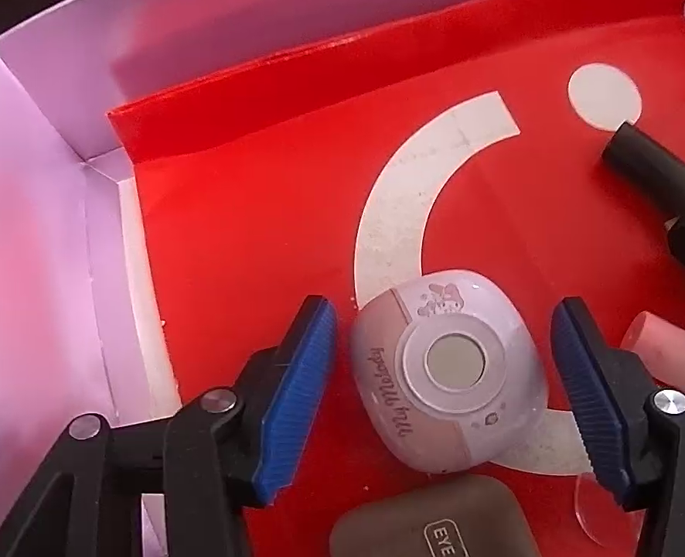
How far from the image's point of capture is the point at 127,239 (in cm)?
15.1

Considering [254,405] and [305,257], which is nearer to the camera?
[254,405]

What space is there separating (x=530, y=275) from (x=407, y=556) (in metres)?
0.09

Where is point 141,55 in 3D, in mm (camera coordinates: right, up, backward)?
(-66, 64, -127)

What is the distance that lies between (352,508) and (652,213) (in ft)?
0.44

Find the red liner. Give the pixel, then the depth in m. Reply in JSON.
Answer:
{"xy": [259, 217], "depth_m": 0.149}

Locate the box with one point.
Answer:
[18, 186]

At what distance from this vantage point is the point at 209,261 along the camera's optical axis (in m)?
0.15

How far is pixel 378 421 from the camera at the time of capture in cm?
11.1

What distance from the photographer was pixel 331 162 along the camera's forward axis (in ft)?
0.50

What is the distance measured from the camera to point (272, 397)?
3.46 inches

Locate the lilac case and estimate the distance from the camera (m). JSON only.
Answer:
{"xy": [449, 381], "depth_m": 0.106}

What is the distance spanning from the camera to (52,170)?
0.451 feet

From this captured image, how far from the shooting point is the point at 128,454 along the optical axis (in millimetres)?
78

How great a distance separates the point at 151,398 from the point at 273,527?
5.1 cm

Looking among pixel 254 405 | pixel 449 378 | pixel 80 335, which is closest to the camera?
pixel 254 405

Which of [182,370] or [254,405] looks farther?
[182,370]

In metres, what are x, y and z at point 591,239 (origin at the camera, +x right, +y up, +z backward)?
(0.079, 0.011, -0.137)

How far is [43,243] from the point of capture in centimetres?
12.5

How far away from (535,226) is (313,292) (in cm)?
7.1
